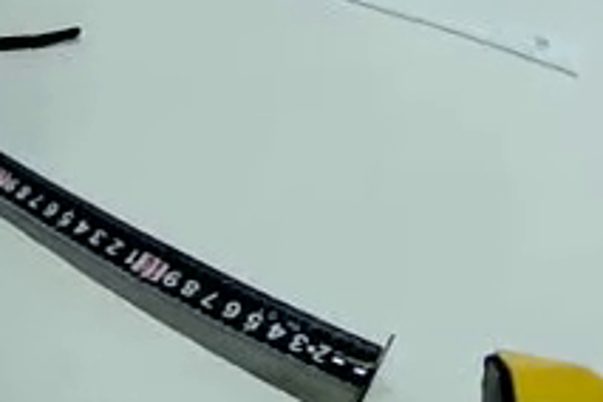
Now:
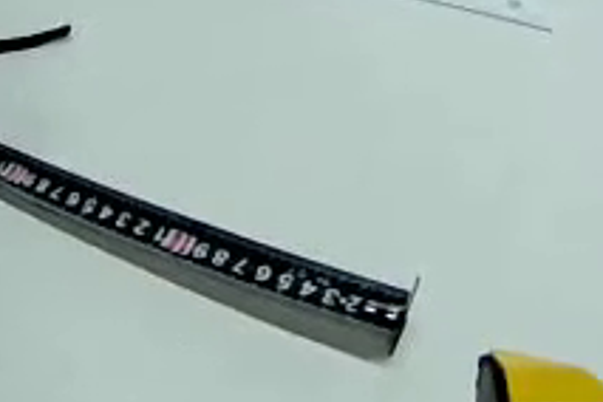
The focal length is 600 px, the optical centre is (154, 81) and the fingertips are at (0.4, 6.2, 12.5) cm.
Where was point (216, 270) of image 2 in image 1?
[184, 301]
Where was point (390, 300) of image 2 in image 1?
[360, 354]
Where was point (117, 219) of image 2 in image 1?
[92, 236]
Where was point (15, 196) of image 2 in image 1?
out of view
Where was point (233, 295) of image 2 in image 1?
[199, 330]
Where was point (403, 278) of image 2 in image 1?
[376, 333]
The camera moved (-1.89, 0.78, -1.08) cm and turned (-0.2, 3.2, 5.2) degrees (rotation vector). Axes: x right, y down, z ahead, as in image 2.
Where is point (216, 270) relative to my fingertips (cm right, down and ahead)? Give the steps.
Same point in image 1: (184, 301)
Lens distortion: small
With the camera's turn undone = (184, 301) rotated by (0.2, -3.2, -5.2) degrees = (170, 296)
Shift in x = 170 − 216 = -46 px
Pixels from centre = 170 − 154 = 16 px
Depth = (focal length × move right − pixels from centre × move ahead) / shift = (600 × (-1.89) − 16 × (-1.08)) / (-46) = (-1134 − (-17.28)) / (-46) = -1116.72 / (-46) = 24.3 cm
Right of the camera ≈ 2.6 cm
Down from the camera ≈ 8.0 cm
From the fingertips = (right, down, depth) − fingertips = (2.6, 8.0, 24.3) − (0.4, 6.2, 12.5) = (2.2, 1.8, 11.8) cm
Between the fingers? no
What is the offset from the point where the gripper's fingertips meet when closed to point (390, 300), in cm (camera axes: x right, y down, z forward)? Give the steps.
Same point in image 1: (360, 354)
Lens distortion: noticeable, but triangulation still works here
With the camera's turn undone = (360, 354) rotated by (0.2, -3.2, -5.2) degrees = (346, 329)
Shift in x = 346 − 390 = -44 px
Pixels from centre = 346 − 154 = 192 px
Depth = (focal length × move right − pixels from centre × move ahead) / shift = (600 × (-1.89) − 192 × (-1.08)) / (-44) = (-1134 − (-207.36)) / (-44) = -926.64 / (-44) = 21.1 cm
Right of the camera ≈ 9.2 cm
Down from the camera ≈ 8.5 cm
From the fingertips = (right, down, depth) − fingertips = (9.2, 8.5, 21.1) − (0.4, 6.2, 12.5) = (8.8, 2.3, 8.6) cm
Between the fingers? no
